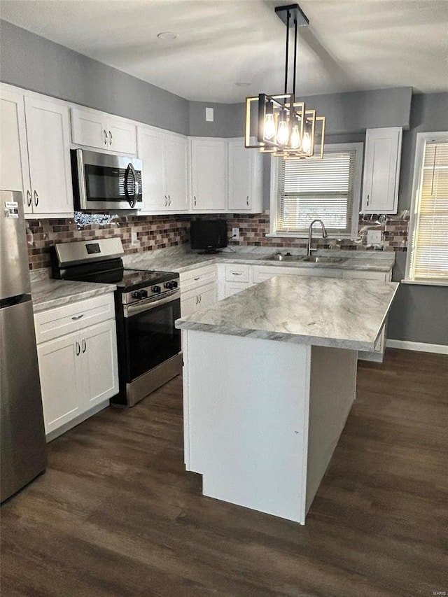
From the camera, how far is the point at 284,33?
2.73 m

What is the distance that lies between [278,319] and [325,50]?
2.00m

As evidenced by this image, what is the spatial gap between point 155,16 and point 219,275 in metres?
2.65

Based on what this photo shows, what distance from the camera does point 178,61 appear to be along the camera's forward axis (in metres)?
3.30

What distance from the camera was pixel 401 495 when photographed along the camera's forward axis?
234 cm

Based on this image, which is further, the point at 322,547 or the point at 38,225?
the point at 38,225

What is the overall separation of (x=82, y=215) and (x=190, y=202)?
1302mm

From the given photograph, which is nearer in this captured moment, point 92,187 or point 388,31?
point 388,31

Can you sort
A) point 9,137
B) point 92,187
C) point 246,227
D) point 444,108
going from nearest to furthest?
point 9,137
point 92,187
point 444,108
point 246,227

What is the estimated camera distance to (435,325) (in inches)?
180

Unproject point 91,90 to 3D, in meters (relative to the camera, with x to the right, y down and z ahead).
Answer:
(-0.95, -1.49, 3.27)

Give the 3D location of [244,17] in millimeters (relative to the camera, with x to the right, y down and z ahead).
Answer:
(113, -1546, 2502)

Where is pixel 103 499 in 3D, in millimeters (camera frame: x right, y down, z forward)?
(-612, 1025, 2322)

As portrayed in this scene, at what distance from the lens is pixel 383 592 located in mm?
1752

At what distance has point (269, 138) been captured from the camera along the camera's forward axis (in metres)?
2.15

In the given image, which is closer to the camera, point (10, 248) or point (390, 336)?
point (10, 248)

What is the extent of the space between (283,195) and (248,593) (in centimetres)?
400

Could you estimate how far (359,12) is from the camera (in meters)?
2.42

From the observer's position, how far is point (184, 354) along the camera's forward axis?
2.26m

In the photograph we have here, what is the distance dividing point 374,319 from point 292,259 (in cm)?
260

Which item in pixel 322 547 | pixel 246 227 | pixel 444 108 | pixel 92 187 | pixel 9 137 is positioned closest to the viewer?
pixel 322 547

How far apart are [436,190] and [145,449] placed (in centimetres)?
361

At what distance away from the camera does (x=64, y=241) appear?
3.52 metres
